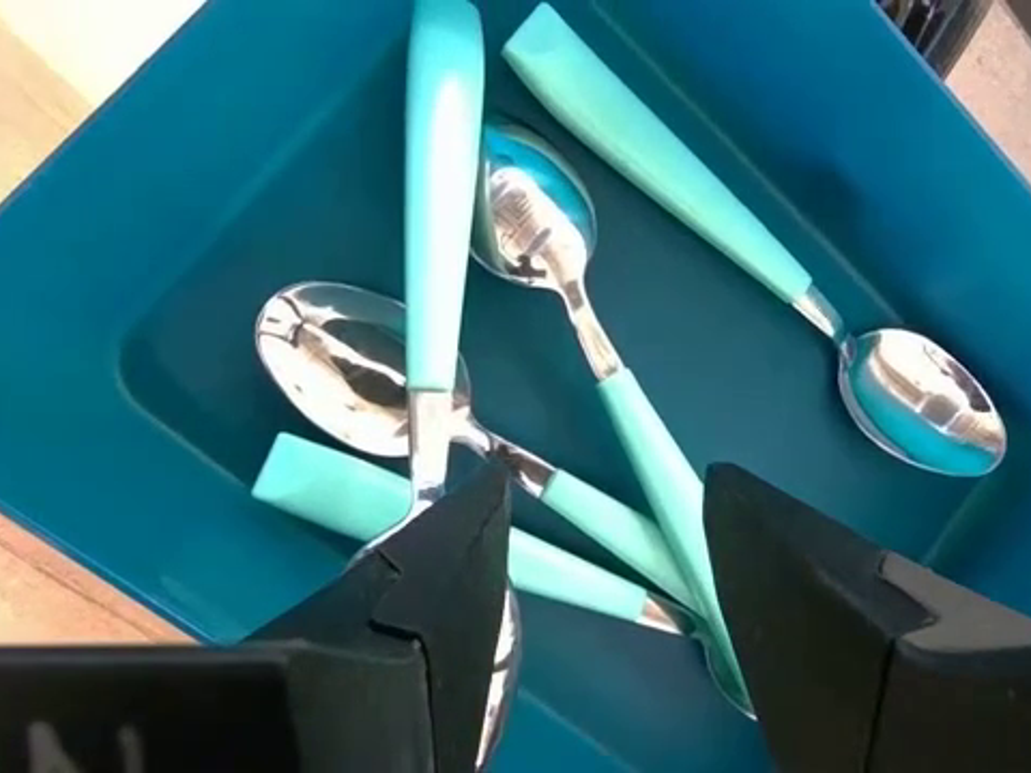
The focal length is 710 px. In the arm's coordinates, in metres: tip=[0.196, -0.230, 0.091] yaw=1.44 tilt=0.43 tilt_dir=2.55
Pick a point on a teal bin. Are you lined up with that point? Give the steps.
Teal bin: at (76, 389)
Spot straight below the gripper: (533, 456)
Offset right in the picture ~ -0.112 m
Offset up in the picture ~ 0.018 m
Picture right, in the arm's axes = (cos(yaw), sin(yaw)) = (cos(1.44), sin(1.44)) = (0.130, 0.991)
Picture up, in the arm's axes = (-sin(yaw), cos(yaw)) = (-0.991, 0.130)
Move = offset right * picture right + offset up * picture up = -0.112 * (0.130, 0.991) + 0.018 * (-0.991, 0.130) = (-0.032, -0.109) m
Target = tip + move = (0.196, -0.230) + (-0.032, -0.109) = (0.164, -0.339) m
Length of the move = sqrt((-0.032)**2 + (-0.109)**2) = 0.114 m
Lined up (within 0.02 m)? 0.114 >= 0.02, so no
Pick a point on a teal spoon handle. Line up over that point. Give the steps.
Teal spoon handle: at (318, 484)
Spot straight below the gripper: (533, 456)
Offset right in the picture ~ -0.056 m
Offset up in the picture ~ -0.005 m
Picture right, in the arm's axes = (cos(yaw), sin(yaw)) = (cos(1.44), sin(1.44)) = (0.130, 0.991)
Picture up, in the arm's axes = (-sin(yaw), cos(yaw)) = (-0.991, 0.130)
Move = offset right * picture right + offset up * picture up = -0.056 * (0.130, 0.991) + (-0.005) * (-0.991, 0.130) = (-0.002, -0.056) m
Target = tip + move = (0.196, -0.230) + (-0.002, -0.056) = (0.194, -0.286) m
Length of the move = sqrt((-0.002)**2 + (-0.056)**2) = 0.056 m
Lined up before moving (within 0.02 m)? 0.056 >= 0.02, so no
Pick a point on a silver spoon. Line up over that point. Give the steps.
Silver spoon: at (329, 331)
Spot straight below the gripper: (533, 456)
Offset right in the picture ~ -0.053 m
Offset up in the picture ~ 0.031 m
Picture right, in the arm's axes = (cos(yaw), sin(yaw)) = (cos(1.44), sin(1.44)) = (0.130, 0.991)
Picture up, in the arm's axes = (-sin(yaw), cos(yaw)) = (-0.991, 0.130)
Move = offset right * picture right + offset up * picture up = -0.053 * (0.130, 0.991) + 0.031 * (-0.991, 0.130) = (-0.038, -0.048) m
Target = tip + move = (0.196, -0.230) + (-0.038, -0.048) = (0.158, -0.278) m
Length of the move = sqrt((-0.038)**2 + (-0.048)**2) = 0.061 m
Lined up before moving (within 0.02 m)? 0.061 >= 0.02, so no
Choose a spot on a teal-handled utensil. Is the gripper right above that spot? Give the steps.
Teal-handled utensil: at (920, 406)
Spot straight below the gripper: (533, 456)
Offset right in the picture ~ 0.119 m
Offset up in the picture ~ 0.014 m
Picture right, in the arm's axes = (cos(yaw), sin(yaw)) = (cos(1.44), sin(1.44)) = (0.130, 0.991)
Picture up, in the arm's axes = (-sin(yaw), cos(yaw)) = (-0.991, 0.130)
Move = offset right * picture right + offset up * picture up = 0.119 * (0.130, 0.991) + 0.014 * (-0.991, 0.130) = (0.002, 0.120) m
Target = tip + move = (0.196, -0.230) + (0.002, 0.120) = (0.198, -0.110) m
Length of the move = sqrt(0.002**2 + 0.120**2) = 0.120 m
Lined up (within 0.02 m)? 0.120 >= 0.02, so no
